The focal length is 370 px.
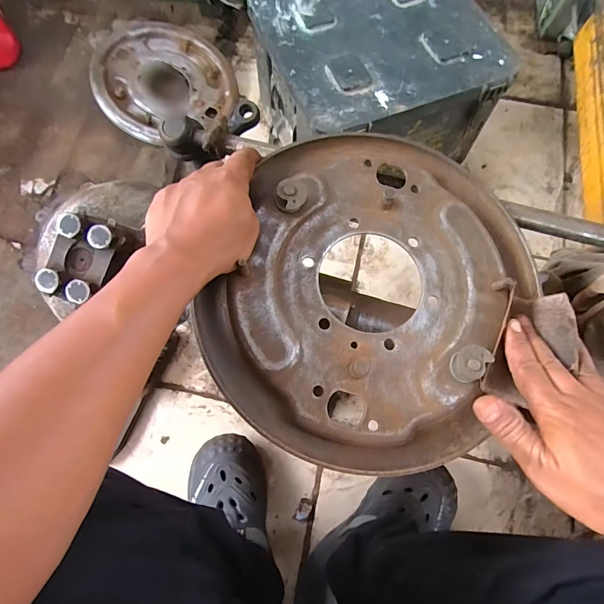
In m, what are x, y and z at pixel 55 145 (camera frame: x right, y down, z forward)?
(-0.510, -0.322, 0.757)

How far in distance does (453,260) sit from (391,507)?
1.282 ft

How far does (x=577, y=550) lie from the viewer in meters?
0.287

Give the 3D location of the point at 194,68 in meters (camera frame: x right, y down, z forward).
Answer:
(-0.232, -0.503, 0.792)

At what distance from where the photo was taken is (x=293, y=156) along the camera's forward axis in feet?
1.171

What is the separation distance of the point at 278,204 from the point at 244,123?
0.590 feet

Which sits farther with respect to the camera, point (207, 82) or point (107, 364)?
point (207, 82)

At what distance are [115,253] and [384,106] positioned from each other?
18.70 inches

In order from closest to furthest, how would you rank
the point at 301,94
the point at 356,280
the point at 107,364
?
the point at 107,364
the point at 301,94
the point at 356,280

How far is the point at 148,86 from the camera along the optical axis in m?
0.756

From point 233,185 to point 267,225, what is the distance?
52mm

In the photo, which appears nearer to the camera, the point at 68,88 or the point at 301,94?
the point at 301,94

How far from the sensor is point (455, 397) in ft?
0.975

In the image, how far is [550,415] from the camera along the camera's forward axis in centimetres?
25.6

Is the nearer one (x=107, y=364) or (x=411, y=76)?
(x=107, y=364)

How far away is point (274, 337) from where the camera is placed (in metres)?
0.298

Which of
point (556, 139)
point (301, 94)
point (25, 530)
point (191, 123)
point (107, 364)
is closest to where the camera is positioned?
point (25, 530)

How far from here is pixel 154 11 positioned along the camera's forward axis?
84.7cm

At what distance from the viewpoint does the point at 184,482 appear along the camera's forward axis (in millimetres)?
590

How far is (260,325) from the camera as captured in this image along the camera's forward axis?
300 millimetres

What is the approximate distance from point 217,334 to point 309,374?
0.084m

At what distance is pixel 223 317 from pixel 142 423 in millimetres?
415

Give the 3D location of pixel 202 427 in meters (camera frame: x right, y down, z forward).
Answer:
(-0.168, 0.211, 0.617)
